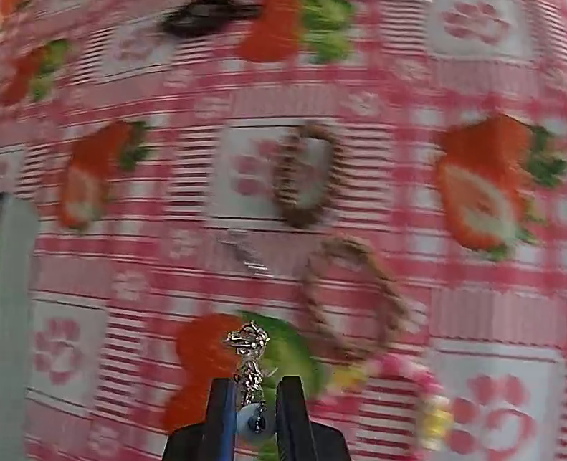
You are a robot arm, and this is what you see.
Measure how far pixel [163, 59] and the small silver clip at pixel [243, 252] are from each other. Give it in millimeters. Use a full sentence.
distance from pixel [163, 59] to the small silver clip at pixel [243, 252] is roughly 175 mm
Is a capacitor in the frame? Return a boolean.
false
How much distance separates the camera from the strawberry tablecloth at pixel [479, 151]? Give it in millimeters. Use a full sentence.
The picture puts the strawberry tablecloth at pixel [479, 151] at a depth of 228 mm.
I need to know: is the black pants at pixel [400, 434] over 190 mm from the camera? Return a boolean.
I can't spot any black pants.
